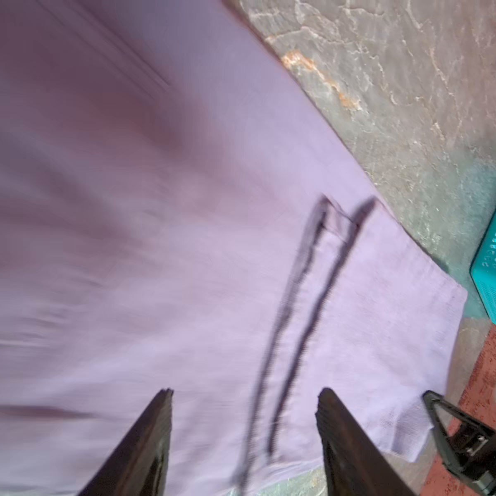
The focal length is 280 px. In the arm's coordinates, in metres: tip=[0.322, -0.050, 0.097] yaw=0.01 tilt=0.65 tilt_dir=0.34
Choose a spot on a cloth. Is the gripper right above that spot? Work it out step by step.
Cloth: at (106, 178)
Spot straight below the gripper: (163, 308)
Gap right in the picture ~ -0.020 m
Gap up in the picture ~ 0.067 m
Picture right, in the arm's axes = (cos(yaw), sin(yaw)) = (cos(0.01), sin(0.01)) = (1.000, 0.010)
Picture up, in the arm's axes = (-sin(yaw), cos(yaw)) = (-0.010, 1.000)
Move = gap right * picture right + gap up * picture up = -0.020 * (1.000, 0.010) + 0.067 * (-0.010, 1.000) = (-0.021, 0.067) m
Target = tip + move = (0.322, -0.050) + (-0.021, 0.067) = (0.301, 0.017) m
Distance to move = sqrt((-0.021)**2 + 0.067**2) = 0.070 m
Lined up (within 0.02 m)? 0.070 >= 0.02, so no
